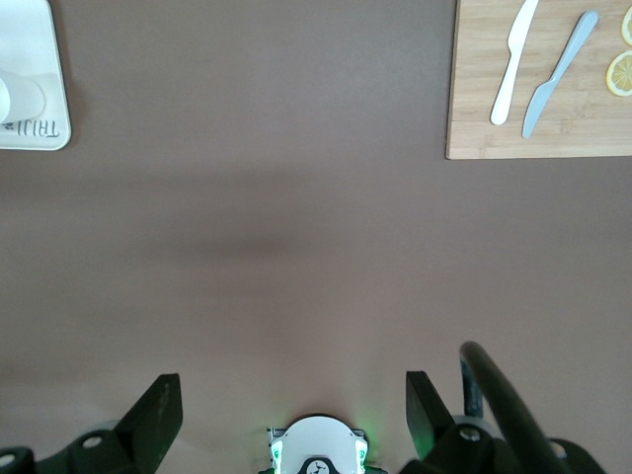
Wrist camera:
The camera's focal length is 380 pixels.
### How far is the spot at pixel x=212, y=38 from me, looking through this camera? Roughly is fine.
Looks like 53 cm.

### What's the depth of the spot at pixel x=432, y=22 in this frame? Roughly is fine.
It's 52 cm away.

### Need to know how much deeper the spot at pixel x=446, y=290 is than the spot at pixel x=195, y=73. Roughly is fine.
The spot at pixel x=446, y=290 is farther by 10 cm.

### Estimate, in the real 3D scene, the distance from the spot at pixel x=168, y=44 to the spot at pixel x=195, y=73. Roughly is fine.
It comes to 5 cm.

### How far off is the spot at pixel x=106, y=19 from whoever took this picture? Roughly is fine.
About 53 cm from the camera.

